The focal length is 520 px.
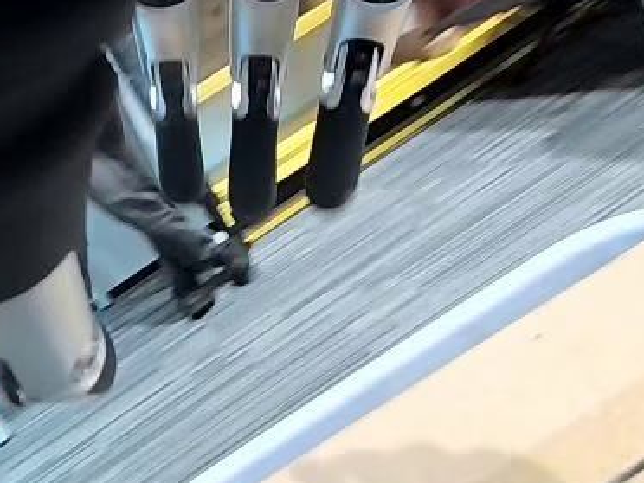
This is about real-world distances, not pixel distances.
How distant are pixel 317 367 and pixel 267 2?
3.304 feet

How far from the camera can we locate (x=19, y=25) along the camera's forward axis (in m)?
0.05

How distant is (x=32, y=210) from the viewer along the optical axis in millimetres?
67

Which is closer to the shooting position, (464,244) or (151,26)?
(151,26)

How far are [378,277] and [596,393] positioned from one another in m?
1.04

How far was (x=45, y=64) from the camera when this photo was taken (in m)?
0.05

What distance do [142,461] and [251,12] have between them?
112.7 cm

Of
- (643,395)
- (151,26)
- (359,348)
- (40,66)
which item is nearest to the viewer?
(40,66)

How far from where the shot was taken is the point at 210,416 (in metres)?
1.09

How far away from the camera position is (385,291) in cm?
120.3

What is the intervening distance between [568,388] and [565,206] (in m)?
1.01

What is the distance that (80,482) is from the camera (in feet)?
3.60

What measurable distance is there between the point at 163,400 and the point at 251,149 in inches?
47.59

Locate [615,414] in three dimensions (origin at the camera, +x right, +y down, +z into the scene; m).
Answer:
(0.103, 0.061, 0.219)

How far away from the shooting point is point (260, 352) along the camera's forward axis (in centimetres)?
122.1

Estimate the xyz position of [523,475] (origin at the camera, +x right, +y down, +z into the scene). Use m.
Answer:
(0.071, 0.084, 0.217)

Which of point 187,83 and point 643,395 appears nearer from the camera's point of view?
point 187,83

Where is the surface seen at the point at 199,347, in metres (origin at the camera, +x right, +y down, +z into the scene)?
(-0.324, 0.280, 1.386)

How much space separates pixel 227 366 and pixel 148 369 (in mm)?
319

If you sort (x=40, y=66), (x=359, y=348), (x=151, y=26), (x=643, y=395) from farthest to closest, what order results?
(x=359, y=348) > (x=643, y=395) > (x=151, y=26) > (x=40, y=66)

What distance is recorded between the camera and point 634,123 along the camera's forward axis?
1.33m

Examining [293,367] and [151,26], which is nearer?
[151,26]

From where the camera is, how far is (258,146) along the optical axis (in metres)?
0.15
